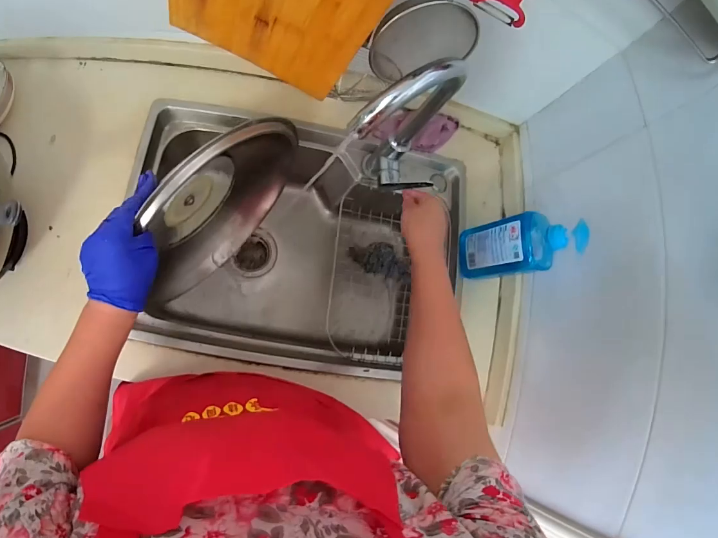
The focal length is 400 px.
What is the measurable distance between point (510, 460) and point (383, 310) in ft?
1.386

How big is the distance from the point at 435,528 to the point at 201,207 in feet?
1.608

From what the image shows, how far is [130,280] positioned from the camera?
0.322 meters

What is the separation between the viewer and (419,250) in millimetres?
507

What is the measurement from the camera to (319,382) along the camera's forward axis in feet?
2.052

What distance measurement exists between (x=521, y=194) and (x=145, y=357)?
0.752m

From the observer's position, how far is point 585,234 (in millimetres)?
521

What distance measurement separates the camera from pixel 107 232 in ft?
1.047

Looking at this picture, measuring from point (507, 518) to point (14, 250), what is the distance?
2.320ft

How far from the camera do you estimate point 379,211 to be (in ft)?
2.579

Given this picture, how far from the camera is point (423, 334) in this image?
469 millimetres

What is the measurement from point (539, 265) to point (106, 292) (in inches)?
23.70

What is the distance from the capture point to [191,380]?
460 mm

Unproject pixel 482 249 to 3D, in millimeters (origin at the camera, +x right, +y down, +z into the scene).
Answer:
(220, -32, 678)

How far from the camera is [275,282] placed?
2.769ft

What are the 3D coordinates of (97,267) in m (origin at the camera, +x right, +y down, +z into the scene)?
(-0.246, 0.000, 0.318)

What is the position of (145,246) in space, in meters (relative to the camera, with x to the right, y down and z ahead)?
(-0.201, -0.021, 0.338)
